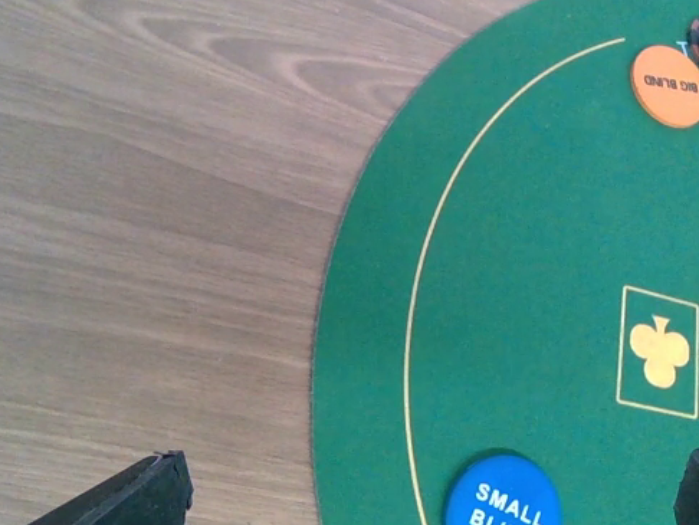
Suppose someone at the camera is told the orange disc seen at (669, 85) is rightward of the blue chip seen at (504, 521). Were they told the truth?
yes
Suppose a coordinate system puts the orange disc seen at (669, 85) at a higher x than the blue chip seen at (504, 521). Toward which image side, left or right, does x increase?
right
